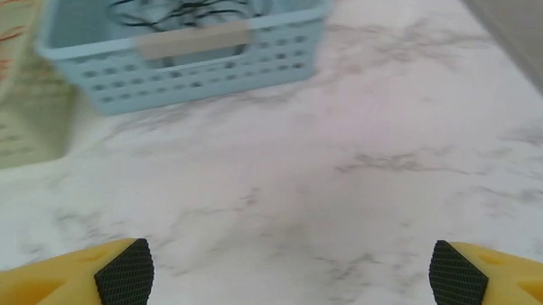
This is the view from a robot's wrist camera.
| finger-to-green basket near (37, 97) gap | 25.1 centimeters |
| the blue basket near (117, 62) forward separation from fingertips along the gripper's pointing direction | 17.6 centimeters |
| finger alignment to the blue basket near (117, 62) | Left 12.4 centimeters and up 0.0 centimeters |
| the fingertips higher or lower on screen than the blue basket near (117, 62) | Lower |
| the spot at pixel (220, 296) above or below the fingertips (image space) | Below |
